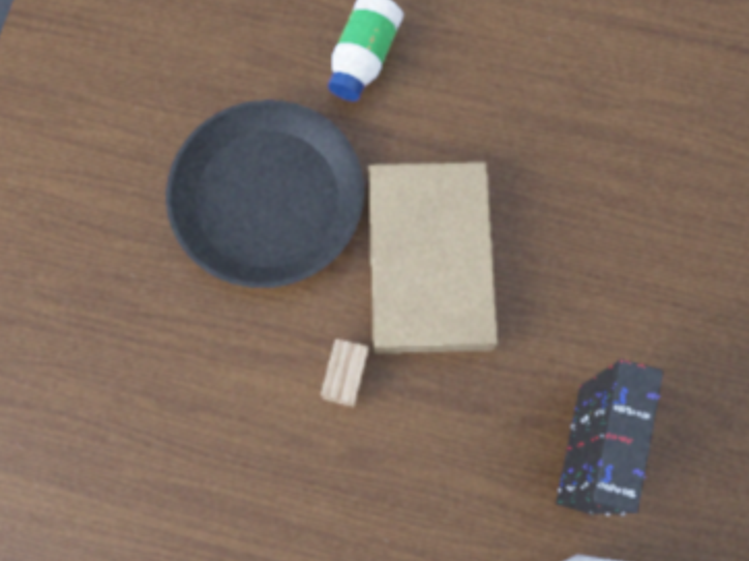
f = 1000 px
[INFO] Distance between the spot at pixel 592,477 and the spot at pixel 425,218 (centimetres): 26
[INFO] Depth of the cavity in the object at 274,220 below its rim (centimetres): 2
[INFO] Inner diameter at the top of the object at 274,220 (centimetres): 16
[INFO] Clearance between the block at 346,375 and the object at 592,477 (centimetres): 18
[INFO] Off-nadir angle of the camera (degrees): 13
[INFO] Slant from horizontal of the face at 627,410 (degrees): 0
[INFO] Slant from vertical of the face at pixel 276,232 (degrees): 90
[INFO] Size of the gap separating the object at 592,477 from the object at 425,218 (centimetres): 8
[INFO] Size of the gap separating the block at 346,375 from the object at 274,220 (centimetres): 6
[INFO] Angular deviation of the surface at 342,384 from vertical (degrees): 90
